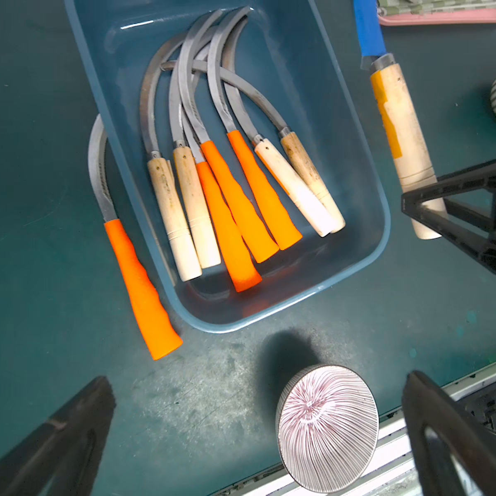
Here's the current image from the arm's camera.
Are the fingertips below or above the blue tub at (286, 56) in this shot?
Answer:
below
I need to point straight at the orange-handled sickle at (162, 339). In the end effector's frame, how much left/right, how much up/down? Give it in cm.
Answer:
8.9 centimeters left; 12.6 centimeters down
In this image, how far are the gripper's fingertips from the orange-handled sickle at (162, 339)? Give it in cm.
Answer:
21.6 centimeters
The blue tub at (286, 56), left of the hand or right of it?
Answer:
right
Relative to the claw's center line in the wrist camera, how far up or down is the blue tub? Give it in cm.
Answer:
12.6 centimeters up
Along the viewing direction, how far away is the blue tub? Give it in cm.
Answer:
35.1 centimeters
